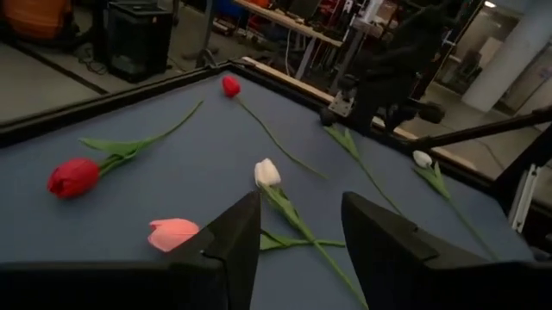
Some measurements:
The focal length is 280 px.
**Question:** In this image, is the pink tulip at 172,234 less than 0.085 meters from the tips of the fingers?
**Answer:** No.

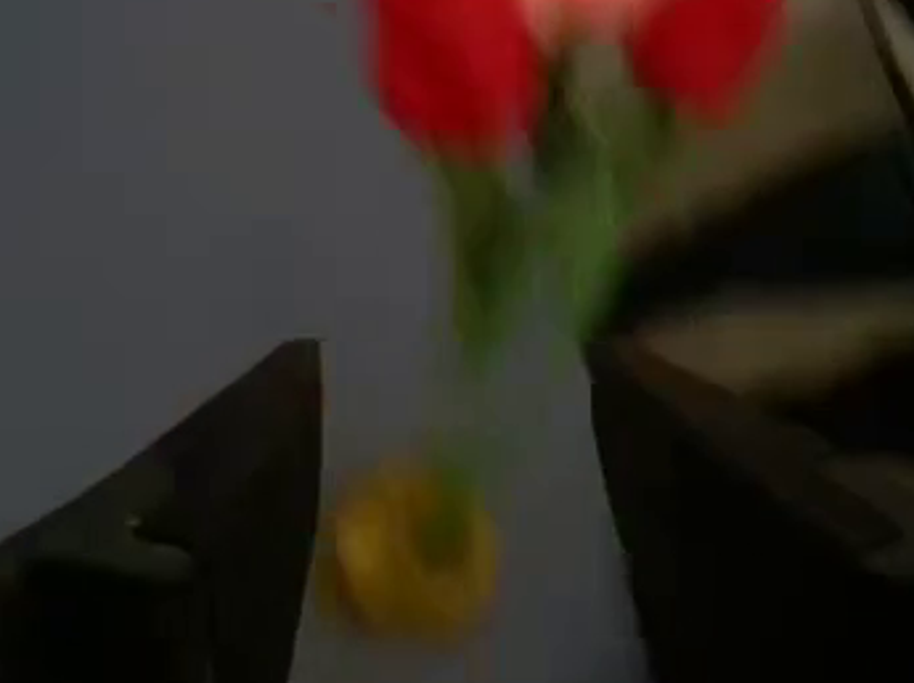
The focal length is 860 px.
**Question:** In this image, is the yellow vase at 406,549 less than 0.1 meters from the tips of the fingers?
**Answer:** No.

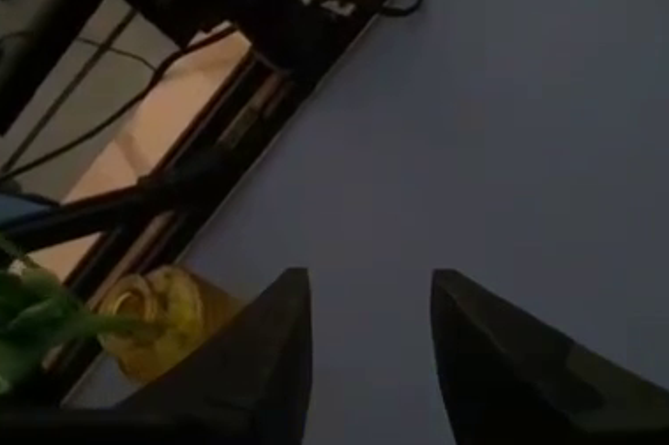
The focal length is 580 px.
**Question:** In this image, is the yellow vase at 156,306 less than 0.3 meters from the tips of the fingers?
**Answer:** Yes.

